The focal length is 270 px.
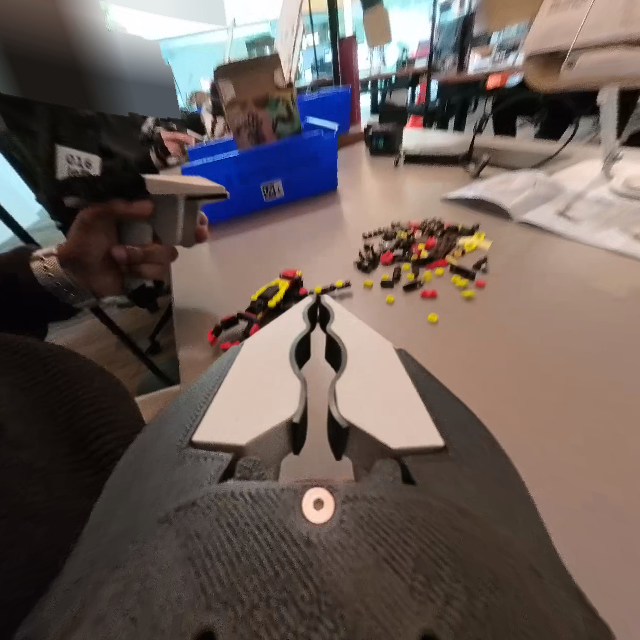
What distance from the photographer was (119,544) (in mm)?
48

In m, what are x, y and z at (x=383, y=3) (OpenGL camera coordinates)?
(0.483, 2.398, -2.033)

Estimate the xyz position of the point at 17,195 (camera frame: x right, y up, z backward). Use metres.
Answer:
(-3.969, 1.638, -3.523)

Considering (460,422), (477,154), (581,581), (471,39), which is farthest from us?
(471,39)

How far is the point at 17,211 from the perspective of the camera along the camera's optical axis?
344.3cm

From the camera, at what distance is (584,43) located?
28.4 cm

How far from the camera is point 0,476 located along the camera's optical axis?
13.6cm

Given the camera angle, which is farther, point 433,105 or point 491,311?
point 433,105

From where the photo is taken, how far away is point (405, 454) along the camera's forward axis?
0.063 meters

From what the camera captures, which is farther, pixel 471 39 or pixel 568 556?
pixel 471 39

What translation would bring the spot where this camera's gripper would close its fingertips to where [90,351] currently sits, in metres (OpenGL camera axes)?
(-1.222, -0.180, -1.277)

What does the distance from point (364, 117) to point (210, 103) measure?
62.8 centimetres

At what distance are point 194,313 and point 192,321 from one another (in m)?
0.015

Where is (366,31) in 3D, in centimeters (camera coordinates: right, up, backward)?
(38.3, 238.2, -221.4)

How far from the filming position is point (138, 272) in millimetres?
275

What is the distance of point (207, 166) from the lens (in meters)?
0.446

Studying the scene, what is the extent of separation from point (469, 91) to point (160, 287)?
2332mm

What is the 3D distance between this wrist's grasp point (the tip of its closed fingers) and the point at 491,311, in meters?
0.178

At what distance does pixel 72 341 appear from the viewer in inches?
60.21

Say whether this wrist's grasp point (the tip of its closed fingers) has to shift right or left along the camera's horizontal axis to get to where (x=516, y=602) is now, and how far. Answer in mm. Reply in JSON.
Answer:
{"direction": "right", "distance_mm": 29}

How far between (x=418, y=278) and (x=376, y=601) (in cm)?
28.5

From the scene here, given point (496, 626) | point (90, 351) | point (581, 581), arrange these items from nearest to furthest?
point (496, 626), point (581, 581), point (90, 351)

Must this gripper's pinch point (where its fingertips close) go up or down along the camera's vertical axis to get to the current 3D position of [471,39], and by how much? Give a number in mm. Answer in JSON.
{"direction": "up", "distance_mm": 1655}

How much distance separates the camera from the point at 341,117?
79.5 cm

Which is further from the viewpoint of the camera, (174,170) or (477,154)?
(174,170)

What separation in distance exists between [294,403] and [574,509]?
0.165 meters

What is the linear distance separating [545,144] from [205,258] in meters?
0.686
